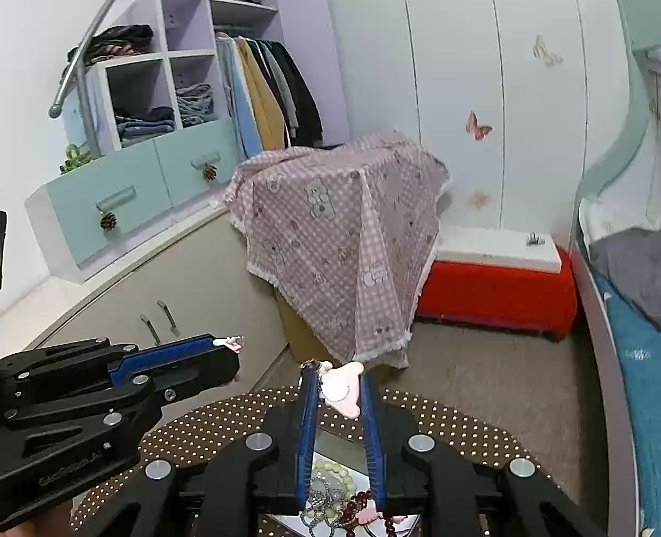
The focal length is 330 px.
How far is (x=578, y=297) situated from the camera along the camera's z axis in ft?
3.750

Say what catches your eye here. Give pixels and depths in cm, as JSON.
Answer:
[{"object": "pale heart-shaped pendant", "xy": [337, 390], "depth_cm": 12.0}]

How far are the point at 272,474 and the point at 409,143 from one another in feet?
4.675

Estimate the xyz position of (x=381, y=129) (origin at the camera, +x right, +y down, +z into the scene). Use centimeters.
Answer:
(23.9, -66.8, 146.6)

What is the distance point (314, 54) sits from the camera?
1.321 meters

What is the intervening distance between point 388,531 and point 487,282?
1.193 m

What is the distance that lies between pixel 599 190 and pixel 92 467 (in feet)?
5.514

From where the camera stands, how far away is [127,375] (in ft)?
0.396

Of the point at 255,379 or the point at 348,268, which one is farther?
the point at 255,379

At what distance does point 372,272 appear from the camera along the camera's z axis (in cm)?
92.3

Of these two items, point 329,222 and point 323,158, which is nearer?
point 329,222

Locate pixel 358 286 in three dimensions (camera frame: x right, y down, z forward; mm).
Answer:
(80, 52, 953)

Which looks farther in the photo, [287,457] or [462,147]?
[462,147]

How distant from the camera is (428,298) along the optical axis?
1.395 metres

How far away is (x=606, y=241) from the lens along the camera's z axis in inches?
37.02

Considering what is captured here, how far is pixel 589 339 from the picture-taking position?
117.3 cm

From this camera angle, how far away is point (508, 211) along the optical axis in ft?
4.545

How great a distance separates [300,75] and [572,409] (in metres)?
1.775
